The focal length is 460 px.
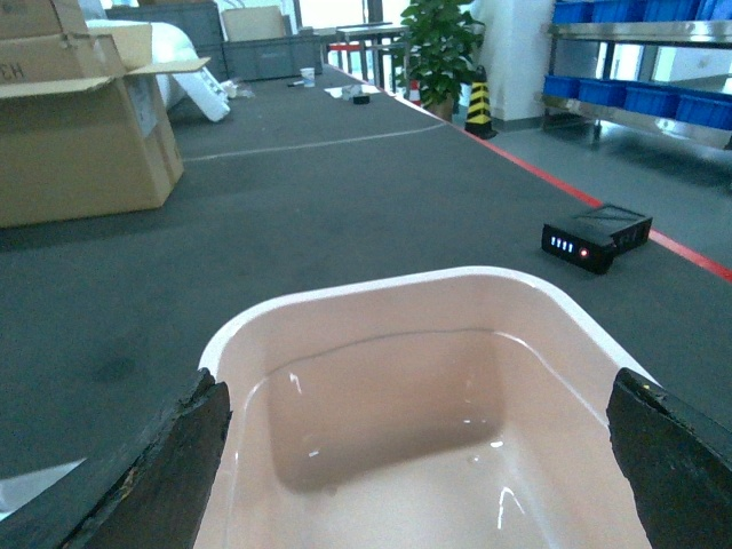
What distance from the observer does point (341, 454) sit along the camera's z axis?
361 millimetres

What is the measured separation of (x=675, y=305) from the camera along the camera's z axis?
1.755ft

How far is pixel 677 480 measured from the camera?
0.08m

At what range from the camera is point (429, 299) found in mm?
326

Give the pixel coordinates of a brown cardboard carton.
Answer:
(80, 126)

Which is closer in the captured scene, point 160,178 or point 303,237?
point 303,237

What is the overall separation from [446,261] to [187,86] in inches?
53.14

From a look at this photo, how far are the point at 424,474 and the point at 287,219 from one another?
0.60m

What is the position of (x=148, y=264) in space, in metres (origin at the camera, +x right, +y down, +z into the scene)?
(-0.357, -0.033, 0.729)

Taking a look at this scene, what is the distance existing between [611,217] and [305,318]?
53.4 centimetres

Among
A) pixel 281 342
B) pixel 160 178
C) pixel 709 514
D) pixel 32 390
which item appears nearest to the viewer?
pixel 709 514

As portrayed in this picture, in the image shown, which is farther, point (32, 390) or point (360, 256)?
point (360, 256)

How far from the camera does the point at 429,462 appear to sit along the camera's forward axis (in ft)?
1.19

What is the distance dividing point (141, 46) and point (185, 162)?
0.938 feet

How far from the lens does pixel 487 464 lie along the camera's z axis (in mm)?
357

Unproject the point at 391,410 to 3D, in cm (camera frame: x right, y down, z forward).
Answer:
(1.3, 9.8, 36.4)

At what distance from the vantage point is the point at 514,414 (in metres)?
0.35

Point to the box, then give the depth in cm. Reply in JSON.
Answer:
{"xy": [378, 286], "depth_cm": 31.6}

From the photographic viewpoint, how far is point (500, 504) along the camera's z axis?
330 millimetres
